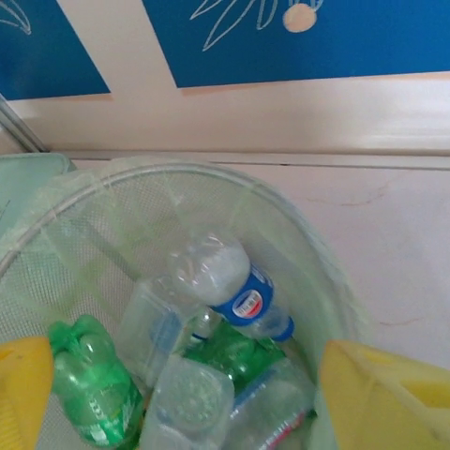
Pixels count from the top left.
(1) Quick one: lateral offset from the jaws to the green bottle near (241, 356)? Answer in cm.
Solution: To line the gripper up with the green bottle near (241, 356), it needs to move 5.5 centimeters to the right.
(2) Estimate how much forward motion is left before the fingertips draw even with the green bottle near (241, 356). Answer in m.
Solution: Measured along the approach axis, the fingertips are short of the green bottle near (241, 356) by 0.194 meters.
